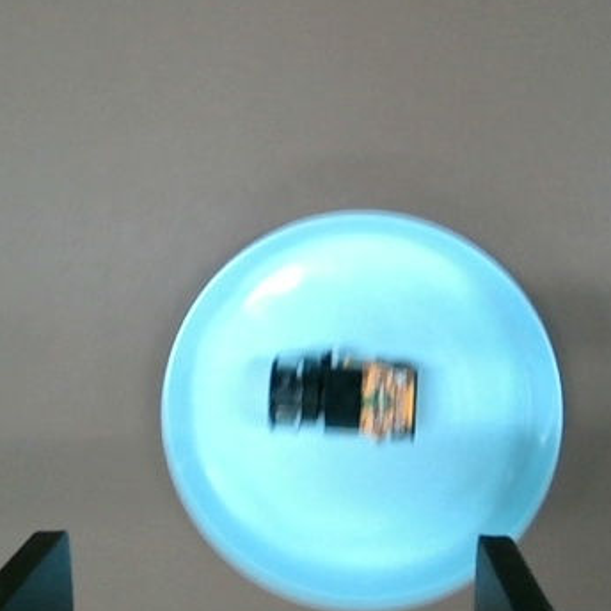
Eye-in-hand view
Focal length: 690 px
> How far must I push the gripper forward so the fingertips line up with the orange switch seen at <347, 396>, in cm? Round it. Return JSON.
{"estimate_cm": 15}
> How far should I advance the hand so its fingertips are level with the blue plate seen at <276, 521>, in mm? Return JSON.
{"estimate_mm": 170}
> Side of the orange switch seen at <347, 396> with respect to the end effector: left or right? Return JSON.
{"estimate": "right"}
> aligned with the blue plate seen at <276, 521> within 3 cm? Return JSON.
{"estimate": false}
